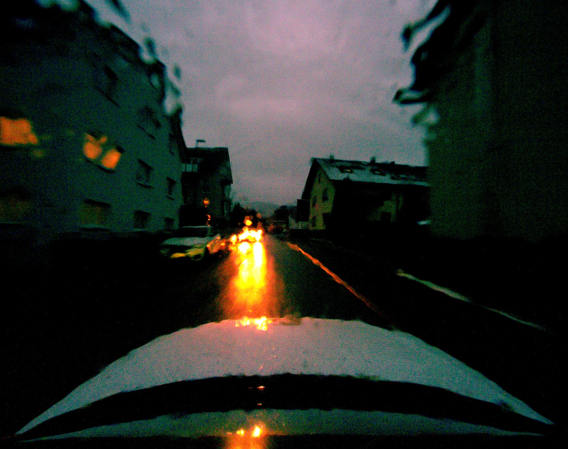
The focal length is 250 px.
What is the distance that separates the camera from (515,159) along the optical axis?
5.38 meters

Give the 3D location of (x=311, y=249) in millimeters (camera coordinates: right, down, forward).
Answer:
(1773, 1647, 16270)

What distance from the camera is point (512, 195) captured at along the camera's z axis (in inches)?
215

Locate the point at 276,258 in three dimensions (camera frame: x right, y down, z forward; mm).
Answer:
(-388, 1662, 12343)

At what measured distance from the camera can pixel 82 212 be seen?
28.7 feet

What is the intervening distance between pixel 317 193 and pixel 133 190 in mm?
24668

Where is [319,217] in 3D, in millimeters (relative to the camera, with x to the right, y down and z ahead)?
(4694, -879, 32562)

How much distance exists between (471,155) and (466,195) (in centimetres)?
105

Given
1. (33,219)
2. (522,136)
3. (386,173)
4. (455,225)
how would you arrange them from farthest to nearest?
(386,173) → (33,219) → (455,225) → (522,136)

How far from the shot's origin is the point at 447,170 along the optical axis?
768 centimetres

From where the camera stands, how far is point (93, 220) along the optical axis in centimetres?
952

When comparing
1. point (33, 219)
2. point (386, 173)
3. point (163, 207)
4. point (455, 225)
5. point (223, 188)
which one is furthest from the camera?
point (223, 188)

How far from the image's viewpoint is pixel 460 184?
712 centimetres

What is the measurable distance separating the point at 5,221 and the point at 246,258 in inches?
337

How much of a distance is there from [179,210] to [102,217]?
7671 millimetres

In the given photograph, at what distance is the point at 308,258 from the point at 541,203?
28.0 ft

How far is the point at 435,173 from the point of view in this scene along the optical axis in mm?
8297

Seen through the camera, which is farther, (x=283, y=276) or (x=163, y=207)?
(x=163, y=207)

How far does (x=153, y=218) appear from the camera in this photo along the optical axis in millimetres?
14065

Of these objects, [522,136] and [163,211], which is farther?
[163,211]

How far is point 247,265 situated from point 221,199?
30.5m

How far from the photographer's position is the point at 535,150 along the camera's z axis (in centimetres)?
496

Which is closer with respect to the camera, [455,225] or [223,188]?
[455,225]
